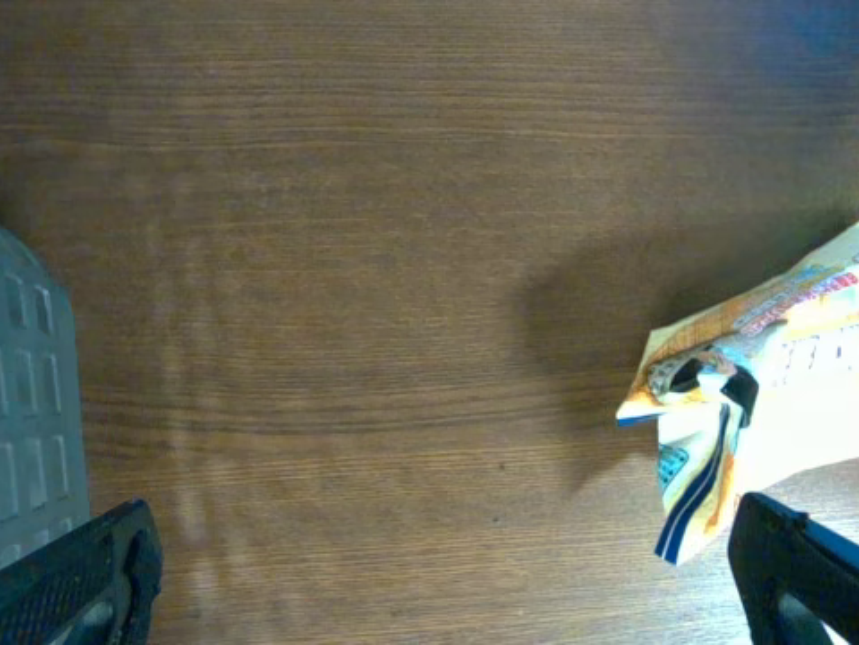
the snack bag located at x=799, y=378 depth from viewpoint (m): 0.297
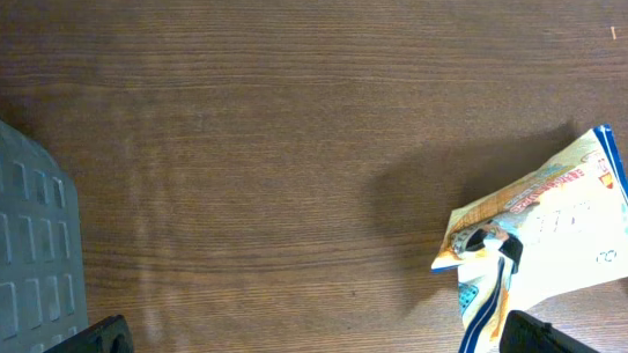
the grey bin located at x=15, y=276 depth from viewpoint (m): 0.214
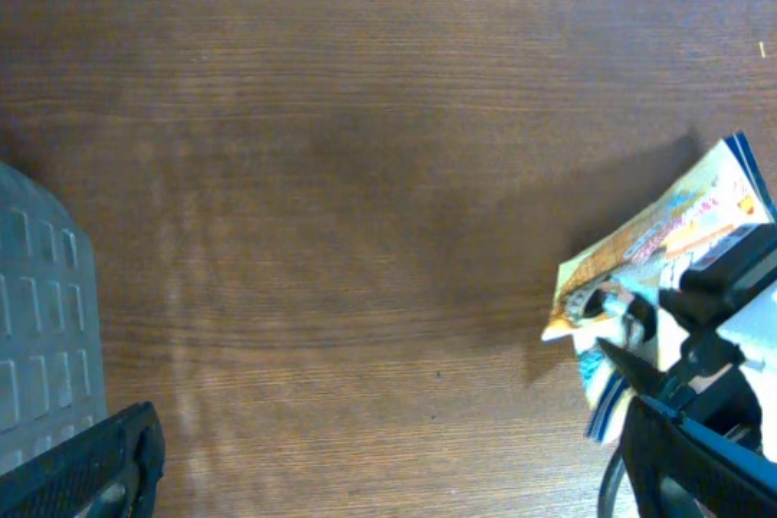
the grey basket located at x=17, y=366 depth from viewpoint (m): 0.214
